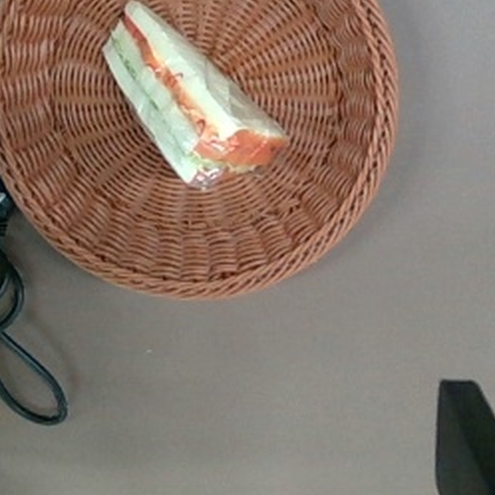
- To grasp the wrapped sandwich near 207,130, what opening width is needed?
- ~0.062 meters
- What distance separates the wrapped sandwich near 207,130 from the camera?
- ~0.470 meters
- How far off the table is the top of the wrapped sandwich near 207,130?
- ~0.130 meters
